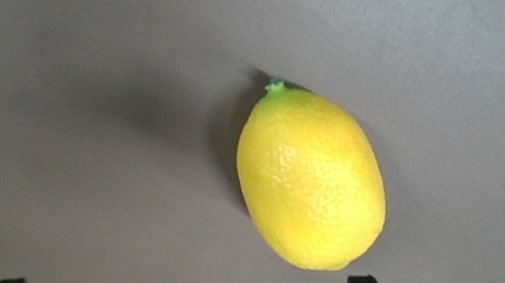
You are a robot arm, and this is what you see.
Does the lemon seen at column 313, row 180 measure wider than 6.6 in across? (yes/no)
no
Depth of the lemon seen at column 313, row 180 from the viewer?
Its depth is about 22.7 cm.
